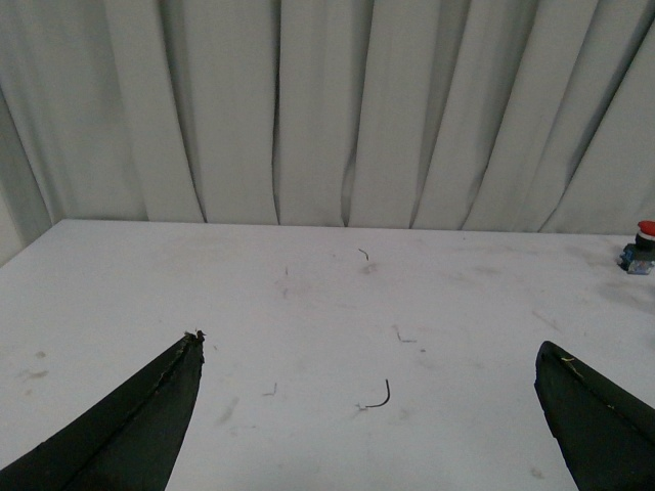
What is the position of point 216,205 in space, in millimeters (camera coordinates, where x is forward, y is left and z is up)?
(669, 182, 76)

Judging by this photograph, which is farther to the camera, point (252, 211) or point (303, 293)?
point (252, 211)

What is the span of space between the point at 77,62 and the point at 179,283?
1.059 ft

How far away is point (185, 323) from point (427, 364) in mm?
282

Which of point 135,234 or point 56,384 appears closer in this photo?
point 56,384

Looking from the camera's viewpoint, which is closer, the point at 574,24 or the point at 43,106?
the point at 574,24

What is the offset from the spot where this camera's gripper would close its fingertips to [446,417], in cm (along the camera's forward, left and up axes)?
(28.2, -10.4, -13.6)

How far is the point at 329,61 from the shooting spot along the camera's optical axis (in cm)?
52.9

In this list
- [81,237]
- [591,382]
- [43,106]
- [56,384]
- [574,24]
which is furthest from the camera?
[81,237]

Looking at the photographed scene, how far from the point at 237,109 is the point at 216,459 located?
436 millimetres

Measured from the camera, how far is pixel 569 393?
8.7cm

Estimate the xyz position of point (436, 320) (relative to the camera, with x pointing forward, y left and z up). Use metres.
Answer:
(0.506, -0.135, -0.086)

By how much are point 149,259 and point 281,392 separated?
12.54 inches

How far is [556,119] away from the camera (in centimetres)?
57.5

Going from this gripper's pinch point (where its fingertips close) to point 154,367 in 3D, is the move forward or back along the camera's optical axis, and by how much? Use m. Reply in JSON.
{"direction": "back", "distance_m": 0.019}

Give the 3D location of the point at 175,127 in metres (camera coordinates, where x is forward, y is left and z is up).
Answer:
(0.578, 0.216, 0.176)

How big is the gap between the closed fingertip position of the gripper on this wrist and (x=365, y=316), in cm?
41.1

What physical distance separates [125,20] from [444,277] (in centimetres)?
53.4

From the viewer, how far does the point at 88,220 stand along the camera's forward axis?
0.692 metres

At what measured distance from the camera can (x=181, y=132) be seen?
1.936 ft

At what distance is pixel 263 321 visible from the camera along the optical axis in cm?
49.2

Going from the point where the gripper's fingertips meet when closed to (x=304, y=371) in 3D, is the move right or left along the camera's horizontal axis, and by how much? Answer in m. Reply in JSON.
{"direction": "left", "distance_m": 0.033}

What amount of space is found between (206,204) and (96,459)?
0.637 m

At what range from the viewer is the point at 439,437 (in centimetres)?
36.6

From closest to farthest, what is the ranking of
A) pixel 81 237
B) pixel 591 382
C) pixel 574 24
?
pixel 591 382 → pixel 574 24 → pixel 81 237

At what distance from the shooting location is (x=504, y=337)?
1.594 feet

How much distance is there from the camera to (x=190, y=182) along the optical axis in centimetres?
63.8
